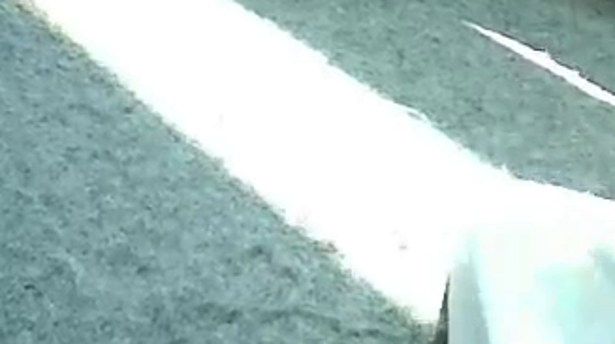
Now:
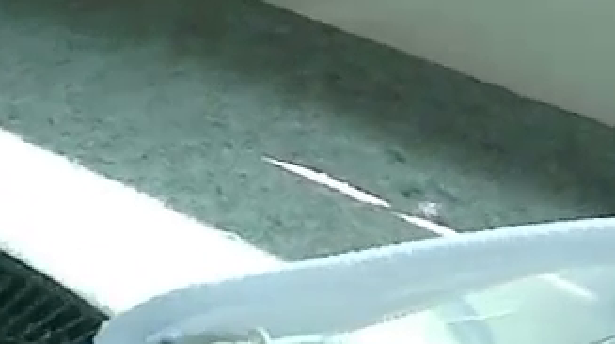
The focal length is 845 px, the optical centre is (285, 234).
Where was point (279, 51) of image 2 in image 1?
out of view
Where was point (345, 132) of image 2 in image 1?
[571, 3]
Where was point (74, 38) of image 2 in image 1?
out of view
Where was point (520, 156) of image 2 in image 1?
out of view
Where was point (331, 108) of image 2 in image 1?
out of view
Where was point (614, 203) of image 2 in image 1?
out of view
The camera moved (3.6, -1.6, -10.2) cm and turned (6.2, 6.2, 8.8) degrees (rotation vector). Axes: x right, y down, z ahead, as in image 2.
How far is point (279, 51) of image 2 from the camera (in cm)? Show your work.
Match in image 1: out of view, so can't triangulate
Depth: about 56.7 cm
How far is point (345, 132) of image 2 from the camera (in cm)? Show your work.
Match in image 1: (571, 3)
Lens distortion: small
Corrected for the turn = (571, 3) rotated by (-6.2, -6.2, -8.8) degrees = (437, 72)
Disparity in x = 437 - 345 = 92 px
Pixels from centre = 437 - 285 = 152 px
Depth = (focal length * move right - pixels from centre * move ahead) / disparity = (845 * 3.6 - 152 * (-10.2)) / 92 = (3042 - (-1550.4)) / 92 = 4592.4 / 92 = 49.9 cm
